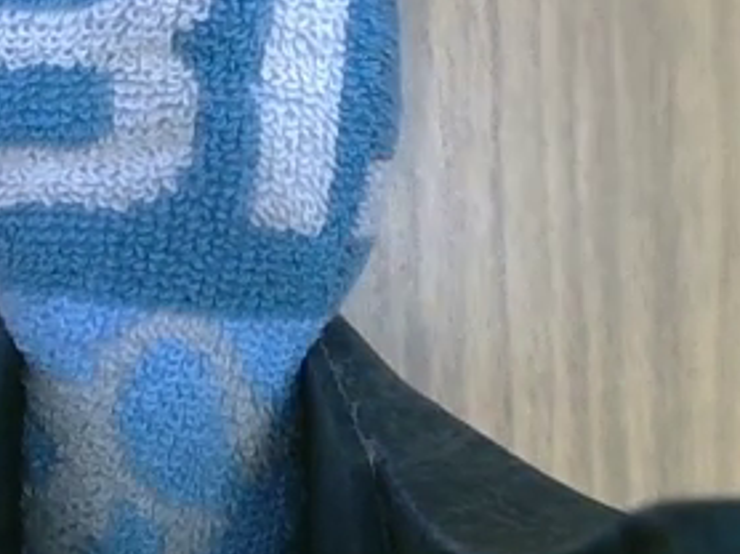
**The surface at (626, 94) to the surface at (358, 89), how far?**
3.4 in

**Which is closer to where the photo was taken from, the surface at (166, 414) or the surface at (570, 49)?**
the surface at (166, 414)

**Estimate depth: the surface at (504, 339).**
7.4 in

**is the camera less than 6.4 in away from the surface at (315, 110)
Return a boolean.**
true

